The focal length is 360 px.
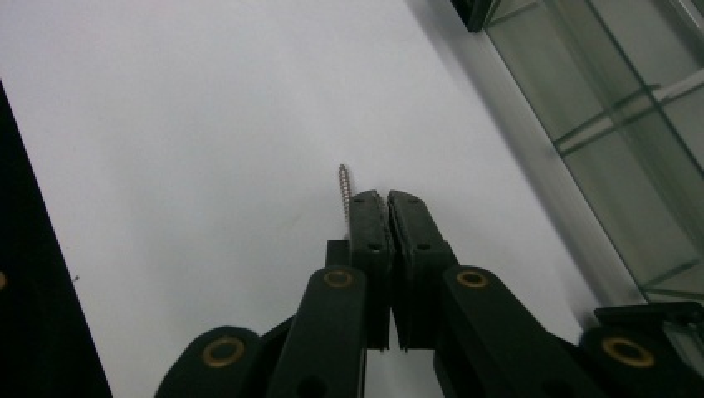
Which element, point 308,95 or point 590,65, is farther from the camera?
point 308,95

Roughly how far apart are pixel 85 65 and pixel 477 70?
13.7 centimetres

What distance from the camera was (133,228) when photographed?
4.63 inches

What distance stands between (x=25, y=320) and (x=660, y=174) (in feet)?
0.59

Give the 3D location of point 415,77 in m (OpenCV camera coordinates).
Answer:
(0.022, -0.041, 0.120)

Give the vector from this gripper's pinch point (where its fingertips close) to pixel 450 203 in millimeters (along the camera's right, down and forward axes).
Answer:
(22, -5, 1)

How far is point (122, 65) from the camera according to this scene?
0.417ft

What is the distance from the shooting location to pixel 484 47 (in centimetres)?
12.0

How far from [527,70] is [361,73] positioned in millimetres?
52

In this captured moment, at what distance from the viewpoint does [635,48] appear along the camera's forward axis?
0.12 meters

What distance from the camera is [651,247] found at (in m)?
0.09

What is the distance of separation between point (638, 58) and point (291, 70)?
0.11 meters

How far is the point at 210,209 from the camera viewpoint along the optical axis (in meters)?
0.12

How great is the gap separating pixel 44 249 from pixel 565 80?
166 millimetres

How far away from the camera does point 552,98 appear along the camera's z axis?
4.05 inches

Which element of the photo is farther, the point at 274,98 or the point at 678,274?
the point at 274,98

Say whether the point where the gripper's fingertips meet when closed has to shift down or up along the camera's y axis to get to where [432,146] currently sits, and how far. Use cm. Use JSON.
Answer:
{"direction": "up", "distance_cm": 2.3}

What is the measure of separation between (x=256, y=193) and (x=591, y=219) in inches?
4.11

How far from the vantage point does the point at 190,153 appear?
121 millimetres

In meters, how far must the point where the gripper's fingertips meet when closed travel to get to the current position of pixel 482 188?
0.03

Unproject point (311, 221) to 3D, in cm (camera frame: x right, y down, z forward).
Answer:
(-1.3, 0.7, 11.5)

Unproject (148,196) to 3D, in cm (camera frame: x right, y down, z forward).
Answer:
(-6.7, -0.1, 11.9)

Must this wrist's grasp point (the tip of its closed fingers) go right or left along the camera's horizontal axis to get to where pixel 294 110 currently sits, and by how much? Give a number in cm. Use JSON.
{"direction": "left", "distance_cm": 2.8}

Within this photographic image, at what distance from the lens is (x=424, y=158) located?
11.6 centimetres

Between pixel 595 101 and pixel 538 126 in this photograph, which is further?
pixel 538 126
